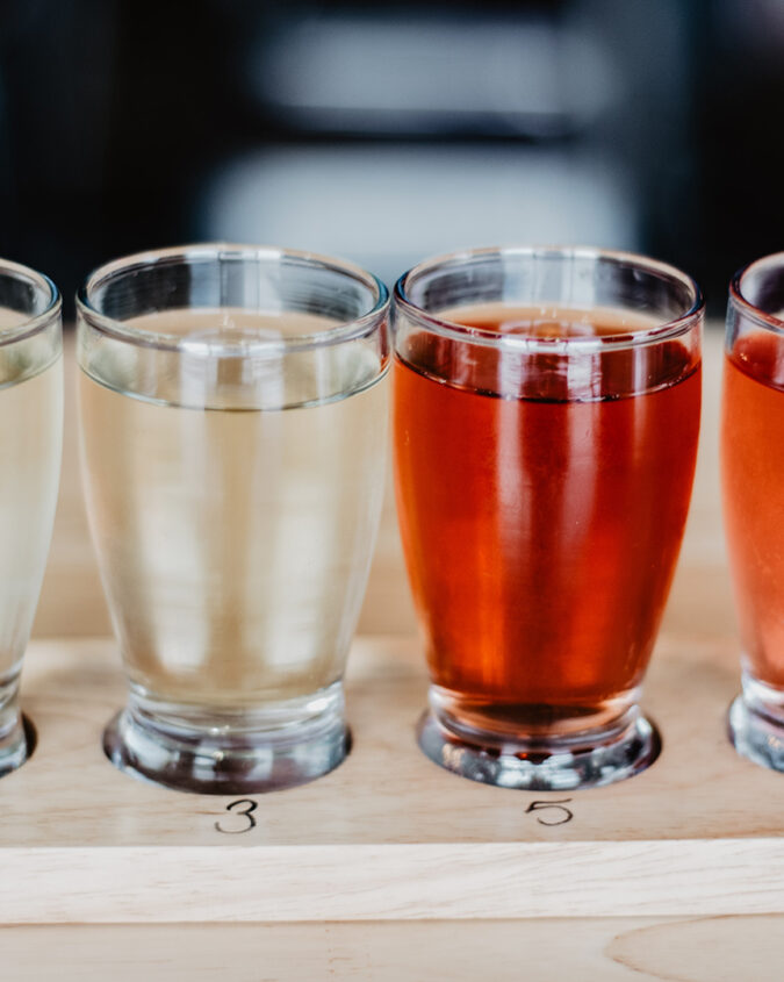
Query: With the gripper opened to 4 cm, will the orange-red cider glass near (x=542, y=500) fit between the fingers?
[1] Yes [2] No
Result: [2] No
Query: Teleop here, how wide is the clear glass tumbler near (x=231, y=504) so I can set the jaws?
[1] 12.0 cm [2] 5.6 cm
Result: [2] 5.6 cm
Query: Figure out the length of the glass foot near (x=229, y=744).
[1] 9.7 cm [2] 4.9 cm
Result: [2] 4.9 cm
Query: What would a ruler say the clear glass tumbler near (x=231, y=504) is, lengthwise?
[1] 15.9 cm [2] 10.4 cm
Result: [2] 10.4 cm
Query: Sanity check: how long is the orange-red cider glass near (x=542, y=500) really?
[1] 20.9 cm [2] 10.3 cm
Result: [2] 10.3 cm
